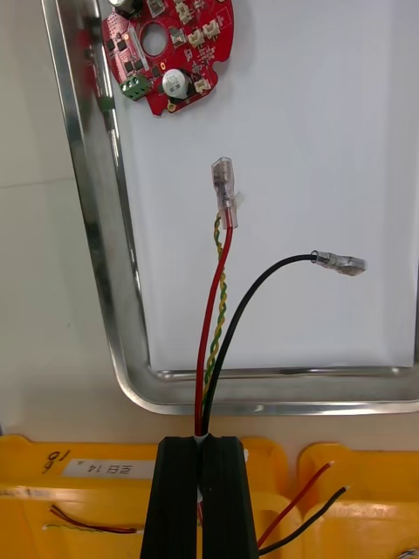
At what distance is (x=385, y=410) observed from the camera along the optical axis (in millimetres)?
251

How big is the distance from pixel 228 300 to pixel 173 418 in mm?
129

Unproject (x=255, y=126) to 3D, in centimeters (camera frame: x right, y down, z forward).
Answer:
(3.7, -10.6, 23.7)

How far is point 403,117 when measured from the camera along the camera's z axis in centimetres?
22.3

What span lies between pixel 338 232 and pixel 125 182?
162 millimetres

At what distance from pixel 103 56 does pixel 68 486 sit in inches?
12.69

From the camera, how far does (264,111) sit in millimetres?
233

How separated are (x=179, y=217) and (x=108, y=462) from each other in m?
0.225

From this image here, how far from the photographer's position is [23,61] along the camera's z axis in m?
0.251

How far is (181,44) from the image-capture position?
8.69 inches

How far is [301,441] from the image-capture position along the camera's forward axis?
304mm

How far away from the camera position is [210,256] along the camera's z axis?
26.6cm

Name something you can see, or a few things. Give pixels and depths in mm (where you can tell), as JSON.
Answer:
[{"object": "cable", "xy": [211, 299]}, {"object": "tray", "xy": [96, 262], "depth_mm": 251}]

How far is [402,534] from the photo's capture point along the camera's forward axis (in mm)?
310

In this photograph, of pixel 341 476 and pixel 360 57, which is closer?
pixel 360 57

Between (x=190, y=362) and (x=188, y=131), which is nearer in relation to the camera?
(x=188, y=131)

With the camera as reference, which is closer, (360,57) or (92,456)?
(360,57)

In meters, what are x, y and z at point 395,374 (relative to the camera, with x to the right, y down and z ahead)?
(0.151, 0.074, 0.267)
